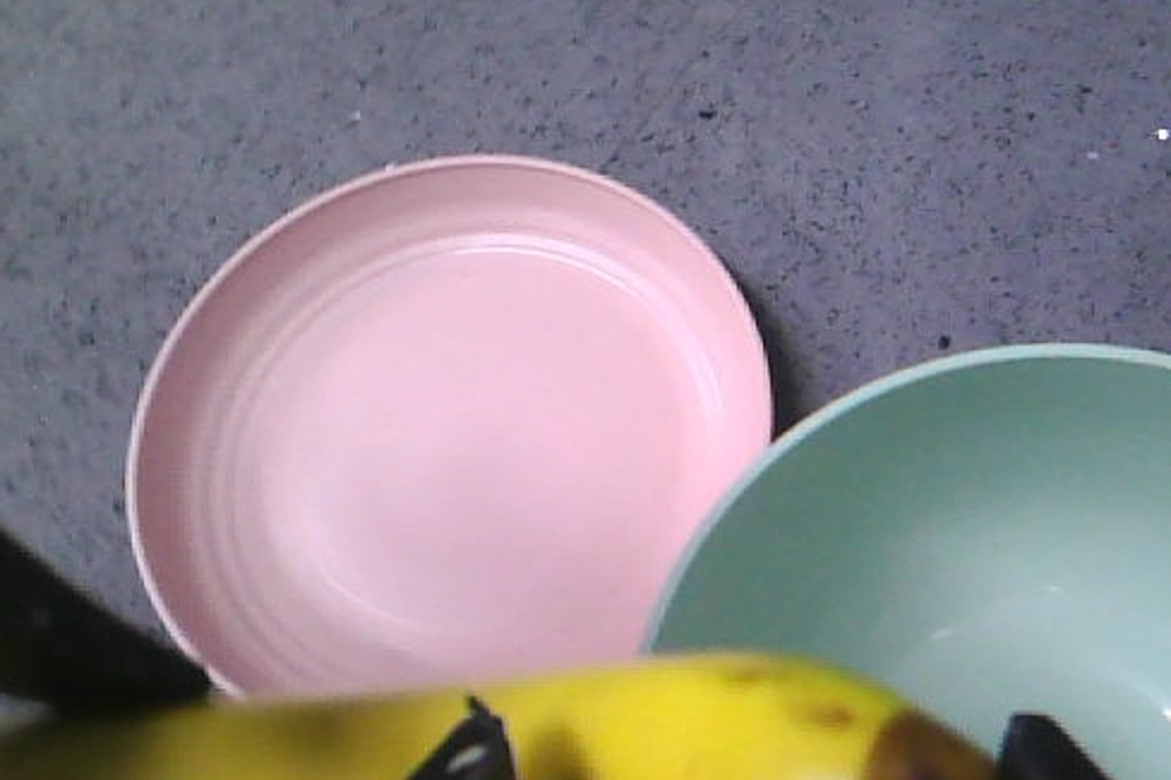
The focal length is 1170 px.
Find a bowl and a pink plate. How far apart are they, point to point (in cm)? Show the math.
Bowl: at (1131, 546), depth ≈ 31.6 cm
Pink plate: at (447, 418), depth ≈ 37.9 cm
Gap in the image plane ≈ 20.4 cm
Depth gap = 37.9 - 31.6 = 6.3 cm
Straight-line distance = √(gap in the image plane² + depth gap²) = √(20.4² + 6.3²) = 21.4 cm
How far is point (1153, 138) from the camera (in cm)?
41.9
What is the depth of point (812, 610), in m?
0.31
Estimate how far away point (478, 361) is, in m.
0.39
